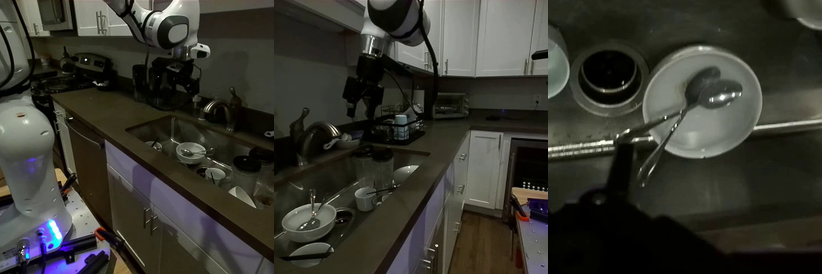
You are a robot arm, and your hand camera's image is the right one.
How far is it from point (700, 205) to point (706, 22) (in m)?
0.25

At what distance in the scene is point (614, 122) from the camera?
25.52 inches

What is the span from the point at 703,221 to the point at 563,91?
10.94 inches

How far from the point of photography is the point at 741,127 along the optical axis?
60.4 cm

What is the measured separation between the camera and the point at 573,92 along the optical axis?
0.60 meters

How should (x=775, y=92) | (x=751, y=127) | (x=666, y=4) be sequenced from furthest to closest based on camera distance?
(x=775, y=92)
(x=751, y=127)
(x=666, y=4)

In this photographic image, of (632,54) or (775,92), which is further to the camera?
(775,92)

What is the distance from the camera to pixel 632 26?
547 millimetres

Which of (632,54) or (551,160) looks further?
(551,160)

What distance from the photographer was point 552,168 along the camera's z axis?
0.64m

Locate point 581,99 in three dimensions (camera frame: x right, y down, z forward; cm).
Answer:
(-15.3, -5.6, 60.2)

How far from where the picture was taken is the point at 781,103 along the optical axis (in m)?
0.66

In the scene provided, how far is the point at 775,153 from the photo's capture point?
2.131ft

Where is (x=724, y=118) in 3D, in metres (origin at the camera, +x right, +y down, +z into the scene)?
(0.058, -0.027, 0.614)

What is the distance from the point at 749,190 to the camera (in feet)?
1.95

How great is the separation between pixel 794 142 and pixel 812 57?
140 mm

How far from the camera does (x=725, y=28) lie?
56.5 cm

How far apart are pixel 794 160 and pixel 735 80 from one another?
0.517 ft

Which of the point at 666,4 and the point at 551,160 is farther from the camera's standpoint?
the point at 551,160

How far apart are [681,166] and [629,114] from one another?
11.5 cm

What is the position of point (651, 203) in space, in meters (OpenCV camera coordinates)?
(-0.048, 0.094, 0.586)

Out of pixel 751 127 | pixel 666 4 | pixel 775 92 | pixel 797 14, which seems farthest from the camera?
pixel 775 92

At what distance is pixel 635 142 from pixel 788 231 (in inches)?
10.40
